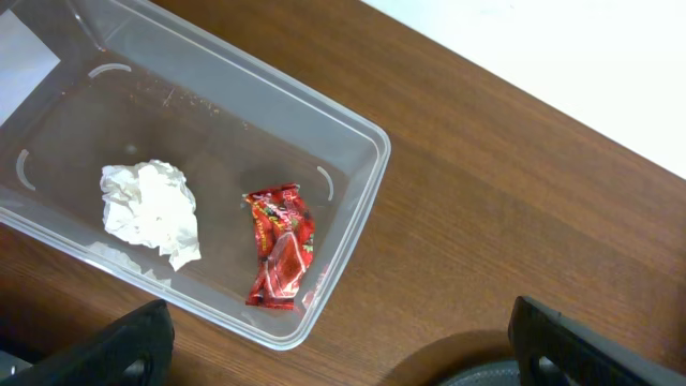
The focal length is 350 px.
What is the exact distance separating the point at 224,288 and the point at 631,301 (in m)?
0.468

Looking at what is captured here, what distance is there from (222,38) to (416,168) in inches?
10.43

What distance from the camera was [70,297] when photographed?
298 mm

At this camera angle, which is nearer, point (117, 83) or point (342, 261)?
point (342, 261)

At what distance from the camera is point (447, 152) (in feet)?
1.353

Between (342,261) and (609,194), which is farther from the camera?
(609,194)

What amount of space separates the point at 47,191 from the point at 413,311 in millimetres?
364

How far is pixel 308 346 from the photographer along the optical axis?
327 mm

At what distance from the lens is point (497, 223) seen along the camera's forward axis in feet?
1.321

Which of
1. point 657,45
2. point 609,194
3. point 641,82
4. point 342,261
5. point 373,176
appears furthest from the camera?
point 609,194

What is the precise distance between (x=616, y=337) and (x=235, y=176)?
1.527 ft

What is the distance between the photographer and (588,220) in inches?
16.94

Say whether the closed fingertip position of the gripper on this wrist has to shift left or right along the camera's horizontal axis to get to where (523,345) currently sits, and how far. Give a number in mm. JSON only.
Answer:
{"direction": "right", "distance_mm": 47}

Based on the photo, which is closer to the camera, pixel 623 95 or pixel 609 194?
pixel 623 95

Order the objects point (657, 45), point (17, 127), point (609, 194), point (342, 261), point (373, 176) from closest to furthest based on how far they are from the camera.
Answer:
point (342, 261), point (373, 176), point (17, 127), point (657, 45), point (609, 194)

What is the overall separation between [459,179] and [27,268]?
42.9 centimetres

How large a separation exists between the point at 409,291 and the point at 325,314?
0.091 meters

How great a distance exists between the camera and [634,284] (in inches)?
16.57

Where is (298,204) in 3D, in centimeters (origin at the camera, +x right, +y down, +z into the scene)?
(-4.3, 1.0, 32.6)

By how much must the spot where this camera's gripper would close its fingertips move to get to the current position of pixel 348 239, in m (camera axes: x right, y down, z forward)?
(0.004, 0.000, 0.166)

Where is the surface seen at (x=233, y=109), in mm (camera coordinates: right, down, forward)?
(-117, -88, 363)

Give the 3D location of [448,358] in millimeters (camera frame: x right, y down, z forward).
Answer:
(105, 167, 351)

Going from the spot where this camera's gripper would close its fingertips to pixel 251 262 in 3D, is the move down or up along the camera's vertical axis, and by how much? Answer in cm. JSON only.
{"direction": "down", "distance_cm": 3.2}

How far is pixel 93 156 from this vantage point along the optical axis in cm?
32.8

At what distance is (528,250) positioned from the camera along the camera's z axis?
15.84 inches

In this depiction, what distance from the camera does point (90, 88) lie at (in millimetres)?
342

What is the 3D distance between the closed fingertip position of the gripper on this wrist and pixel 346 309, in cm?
26.1
